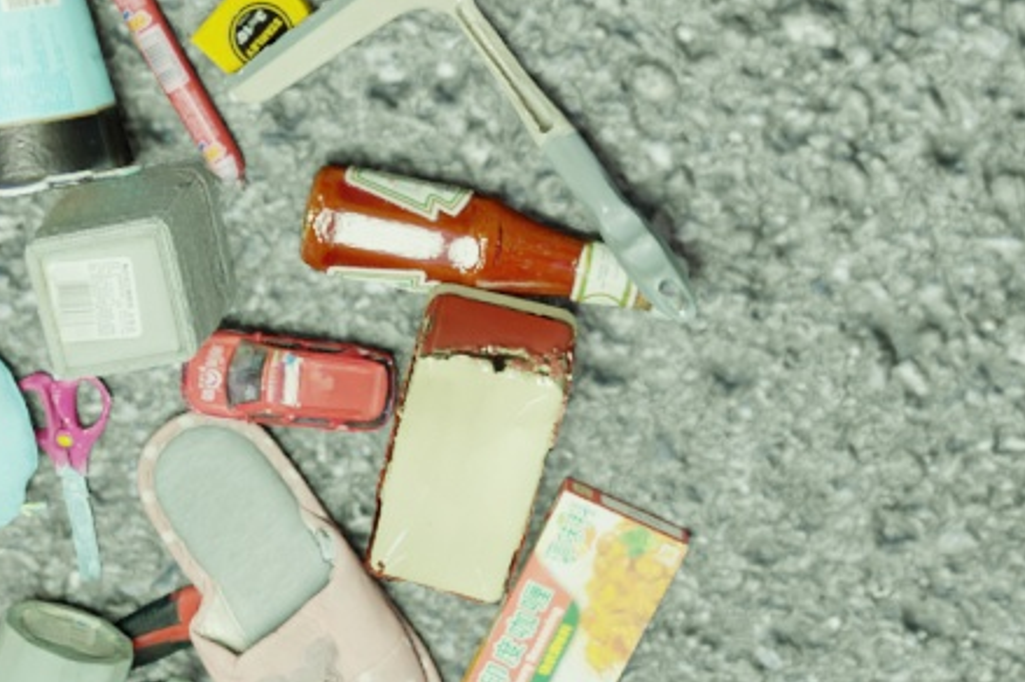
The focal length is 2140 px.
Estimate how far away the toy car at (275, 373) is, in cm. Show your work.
Edge pixels: (182, 366), (395, 393)
Physical size across the view: about 11.9 cm
Apparent size = sqrt((395 - 182)^2 + (393 - 366)^2) = 215 px
Distance from the camera = focal length * physical size / apparent size = 2140 * 11.9 / 215 = 118.4 cm
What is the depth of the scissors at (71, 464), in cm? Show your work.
Edge pixels: (32, 372), (96, 581)
Physical size across the view: about 12.7 cm
Apparent size = sqrt((96 - 32)^2 + (581 - 372)^2) = 219 px
Distance from the camera = focal length * physical size / apparent size = 2140 * 12.7 / 219 = 124.1 cm
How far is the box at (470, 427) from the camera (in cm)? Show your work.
Edge pixels: (511, 296), (434, 588)
Physical size across the view: about 16.2 cm
Apparent size = sqrt((511 - 434)^2 + (588 - 296)^2) = 302 px
Distance from the camera = focal length * physical size / apparent size = 2140 * 16.2 / 302 = 114.8 cm
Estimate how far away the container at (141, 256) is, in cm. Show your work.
Edge pixels: (34, 288), (230, 254)
Physical size across the view: about 10.7 cm
Apparent size = sqrt((230 - 34)^2 + (288 - 254)^2) = 199 px
Distance from the camera = focal length * physical size / apparent size = 2140 * 10.7 / 199 = 115.1 cm
